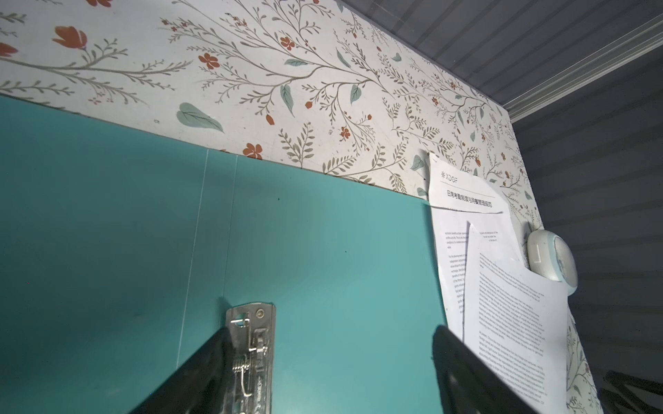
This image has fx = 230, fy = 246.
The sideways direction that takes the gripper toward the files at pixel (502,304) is right.
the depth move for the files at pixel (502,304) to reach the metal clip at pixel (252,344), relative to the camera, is closer
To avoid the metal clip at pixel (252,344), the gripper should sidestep right.
